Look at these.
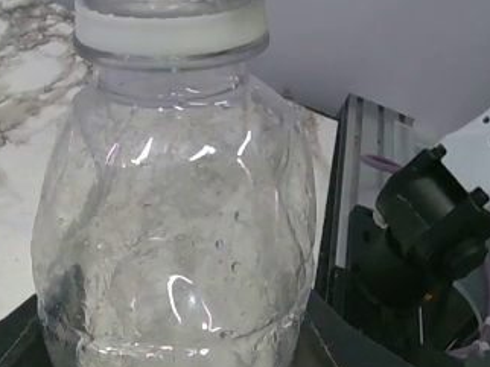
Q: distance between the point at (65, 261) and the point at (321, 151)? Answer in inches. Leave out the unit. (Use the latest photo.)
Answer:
23.9
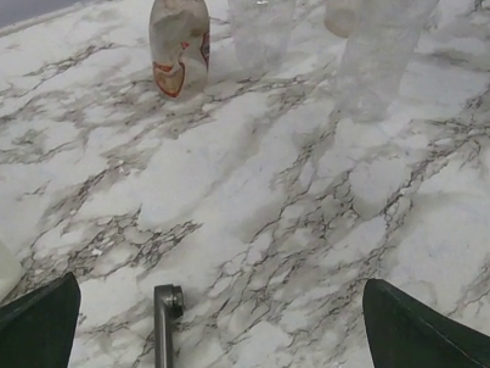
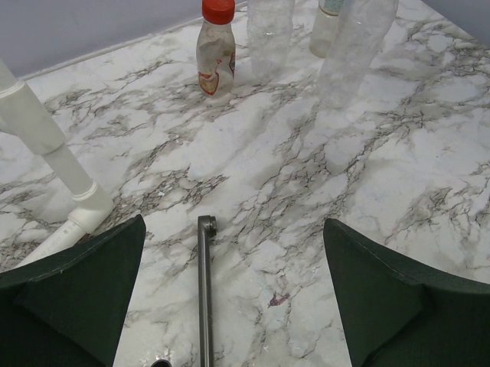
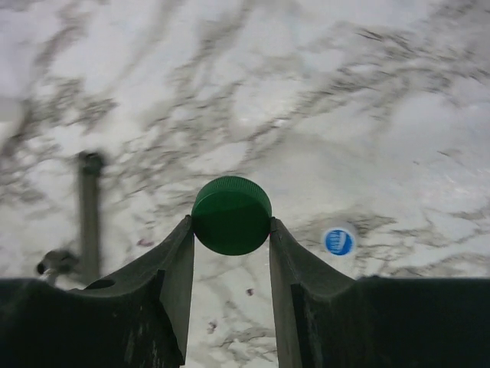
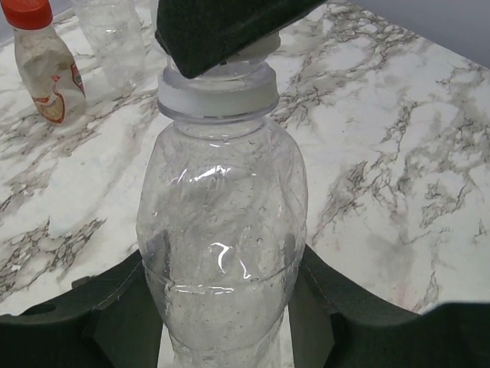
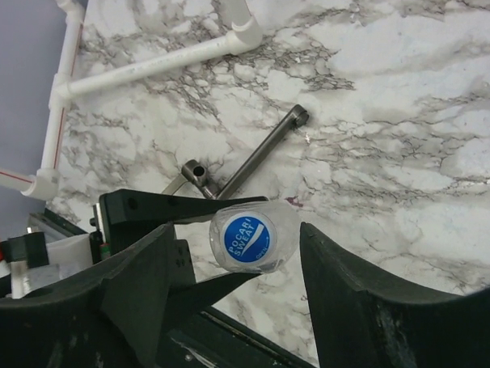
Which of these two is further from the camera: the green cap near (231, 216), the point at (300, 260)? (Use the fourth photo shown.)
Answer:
green cap near (231, 216)
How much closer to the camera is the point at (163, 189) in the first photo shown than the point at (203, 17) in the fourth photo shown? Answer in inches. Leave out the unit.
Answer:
7.0
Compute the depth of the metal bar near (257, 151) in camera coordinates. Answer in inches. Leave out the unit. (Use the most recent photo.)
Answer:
17.5
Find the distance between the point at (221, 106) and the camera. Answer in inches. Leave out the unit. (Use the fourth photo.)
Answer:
11.3
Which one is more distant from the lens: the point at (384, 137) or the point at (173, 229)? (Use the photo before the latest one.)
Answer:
point at (384, 137)
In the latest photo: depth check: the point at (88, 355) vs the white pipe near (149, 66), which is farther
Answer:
white pipe near (149, 66)
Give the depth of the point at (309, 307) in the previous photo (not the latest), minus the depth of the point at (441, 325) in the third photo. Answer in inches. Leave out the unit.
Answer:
1.0
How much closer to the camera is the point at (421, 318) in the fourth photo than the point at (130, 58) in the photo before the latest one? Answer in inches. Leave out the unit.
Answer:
18.5
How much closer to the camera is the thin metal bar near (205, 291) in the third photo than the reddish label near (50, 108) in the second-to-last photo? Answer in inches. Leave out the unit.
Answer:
3.5
